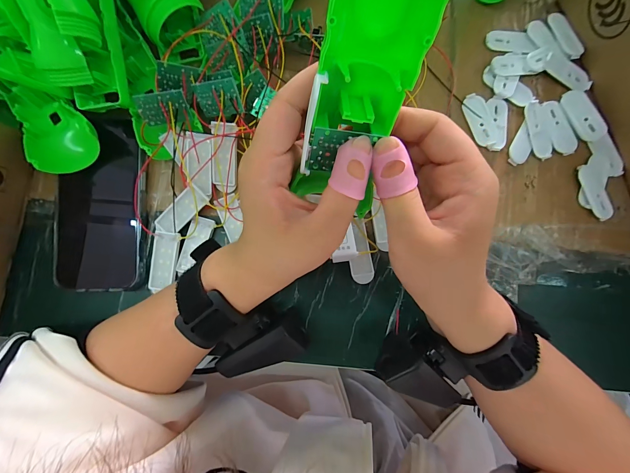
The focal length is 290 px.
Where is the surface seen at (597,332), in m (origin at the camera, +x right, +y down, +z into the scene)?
(0.264, 0.090, 0.270)

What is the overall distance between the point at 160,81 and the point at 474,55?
0.906 ft

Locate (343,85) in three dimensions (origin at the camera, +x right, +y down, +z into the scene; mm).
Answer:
(13, -71, 136)

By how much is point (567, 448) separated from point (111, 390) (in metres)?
0.293

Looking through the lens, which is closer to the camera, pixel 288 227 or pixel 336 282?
pixel 288 227

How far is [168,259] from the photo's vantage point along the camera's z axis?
253 mm

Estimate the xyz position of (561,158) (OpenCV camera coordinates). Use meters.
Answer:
(0.222, -0.070, 0.260)

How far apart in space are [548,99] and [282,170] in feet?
0.907

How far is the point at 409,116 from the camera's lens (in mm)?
147

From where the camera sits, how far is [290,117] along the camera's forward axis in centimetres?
13.7

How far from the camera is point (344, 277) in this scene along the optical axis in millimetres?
260

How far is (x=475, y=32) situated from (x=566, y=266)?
0.232m

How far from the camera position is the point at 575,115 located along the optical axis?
25.8 cm

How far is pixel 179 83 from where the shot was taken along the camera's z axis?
0.229 metres

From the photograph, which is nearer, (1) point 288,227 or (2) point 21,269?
(1) point 288,227

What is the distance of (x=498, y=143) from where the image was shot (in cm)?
25.7

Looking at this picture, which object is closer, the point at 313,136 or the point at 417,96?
the point at 313,136

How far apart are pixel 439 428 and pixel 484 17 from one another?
45.9cm

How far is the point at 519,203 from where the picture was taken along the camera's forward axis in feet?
0.845

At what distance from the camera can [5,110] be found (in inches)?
9.40

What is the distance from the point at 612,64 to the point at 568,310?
0.215 metres
